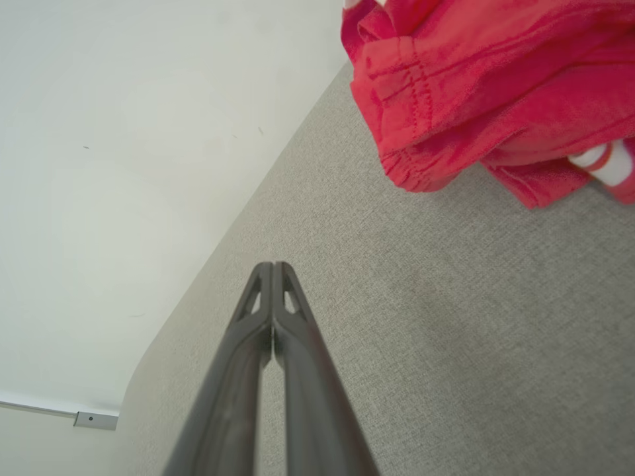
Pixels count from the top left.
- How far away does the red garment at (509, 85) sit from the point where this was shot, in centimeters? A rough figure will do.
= 11
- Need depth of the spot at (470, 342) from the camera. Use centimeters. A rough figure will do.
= 15
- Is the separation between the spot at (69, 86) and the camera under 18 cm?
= no
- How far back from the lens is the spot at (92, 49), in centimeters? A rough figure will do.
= 43
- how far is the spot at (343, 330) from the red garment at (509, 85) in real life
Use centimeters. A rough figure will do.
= 15
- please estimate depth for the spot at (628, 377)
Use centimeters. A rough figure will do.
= 11
